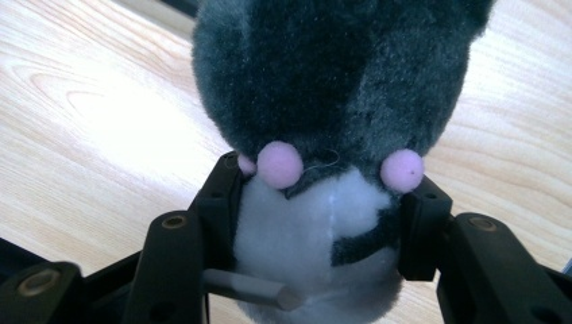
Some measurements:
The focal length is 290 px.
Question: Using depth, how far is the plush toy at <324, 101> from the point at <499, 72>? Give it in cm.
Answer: 20.4

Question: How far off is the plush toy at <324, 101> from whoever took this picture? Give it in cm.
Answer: 6.6

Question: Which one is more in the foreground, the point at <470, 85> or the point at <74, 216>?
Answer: point at <470, 85>

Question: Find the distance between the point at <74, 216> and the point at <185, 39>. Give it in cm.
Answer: 17.0

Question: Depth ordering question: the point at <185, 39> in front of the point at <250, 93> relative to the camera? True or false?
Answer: False.

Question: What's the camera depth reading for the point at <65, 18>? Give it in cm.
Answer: 21.3

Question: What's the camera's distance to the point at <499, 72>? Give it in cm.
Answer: 20.4

